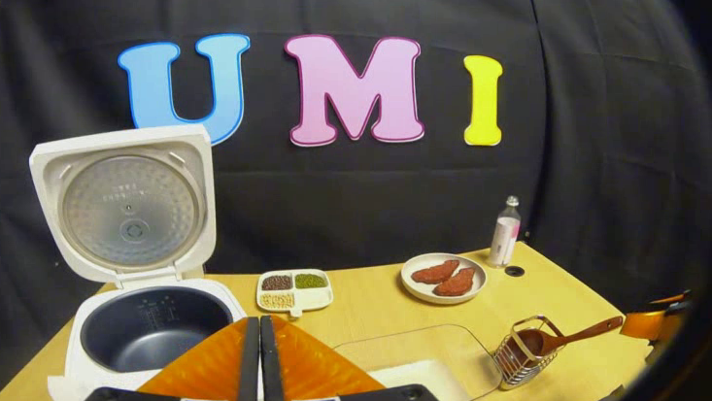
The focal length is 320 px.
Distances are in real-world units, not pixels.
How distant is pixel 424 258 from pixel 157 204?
2.094 ft

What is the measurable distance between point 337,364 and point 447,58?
873 mm

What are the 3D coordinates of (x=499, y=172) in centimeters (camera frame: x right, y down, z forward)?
(47.4, -8.7, 92.5)

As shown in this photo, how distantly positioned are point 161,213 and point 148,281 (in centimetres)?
13.4

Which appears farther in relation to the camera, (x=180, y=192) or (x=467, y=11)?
(x=467, y=11)

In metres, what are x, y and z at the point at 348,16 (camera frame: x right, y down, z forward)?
(0.019, -0.510, 0.656)

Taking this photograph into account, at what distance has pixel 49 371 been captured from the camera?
0.803ft

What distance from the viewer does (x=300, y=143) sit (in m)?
0.73

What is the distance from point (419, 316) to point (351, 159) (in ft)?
1.47

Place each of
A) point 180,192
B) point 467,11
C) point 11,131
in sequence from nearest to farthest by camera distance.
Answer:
point 180,192 → point 11,131 → point 467,11

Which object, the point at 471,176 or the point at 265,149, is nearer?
the point at 265,149

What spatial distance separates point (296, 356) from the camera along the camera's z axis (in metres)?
0.10

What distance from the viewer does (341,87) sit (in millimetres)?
717

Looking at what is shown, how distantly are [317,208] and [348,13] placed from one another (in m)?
0.57

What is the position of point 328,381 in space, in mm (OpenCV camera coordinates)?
(-3, 66, 85)

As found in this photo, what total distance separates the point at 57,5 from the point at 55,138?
1.544 feet

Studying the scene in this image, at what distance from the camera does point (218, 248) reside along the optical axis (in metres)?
0.75

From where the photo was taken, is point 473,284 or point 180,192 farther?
point 473,284

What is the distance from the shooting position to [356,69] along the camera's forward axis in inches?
28.01

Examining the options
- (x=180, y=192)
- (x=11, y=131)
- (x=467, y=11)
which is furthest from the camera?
(x=467, y=11)

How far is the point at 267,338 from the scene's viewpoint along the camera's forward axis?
11.3 cm

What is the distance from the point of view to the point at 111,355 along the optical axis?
28.0 centimetres

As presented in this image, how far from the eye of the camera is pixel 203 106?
0.65 m
